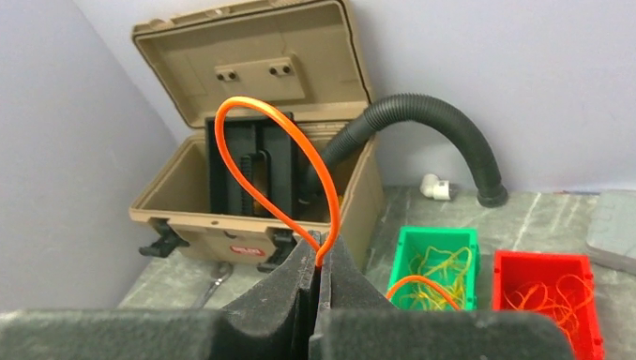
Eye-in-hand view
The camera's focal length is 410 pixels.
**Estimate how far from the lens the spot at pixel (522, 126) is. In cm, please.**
about 64 cm

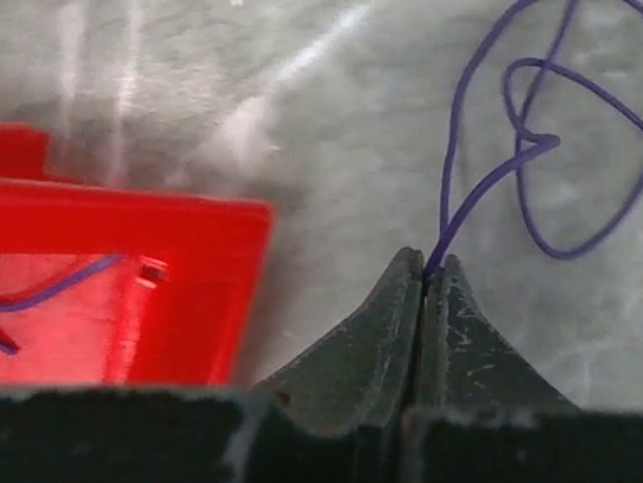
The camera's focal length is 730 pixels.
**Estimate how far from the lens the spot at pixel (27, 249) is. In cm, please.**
about 11 cm

